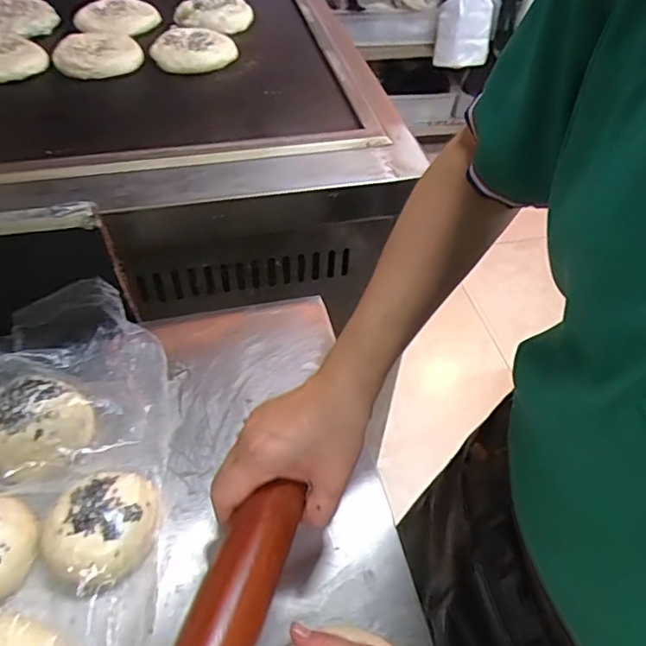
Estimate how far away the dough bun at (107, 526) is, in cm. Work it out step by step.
Edges: (98, 472), (98, 593)
Real span ≈ 9.1 cm
Span in pixels = 593 - 472 = 121 px
Focal length ≈ 530 px
Depth = focal length * real span / span in pixels = 530 * 9.1 / 121 = 39.9 cm
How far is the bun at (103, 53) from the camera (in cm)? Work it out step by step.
Edges: (51, 56), (144, 56)
Real span ≈ 14.4 cm
Span in pixels = 144 - 51 = 93 px
Depth = focal length * real span / span in pixels = 530 * 14.4 / 93 = 82.1 cm
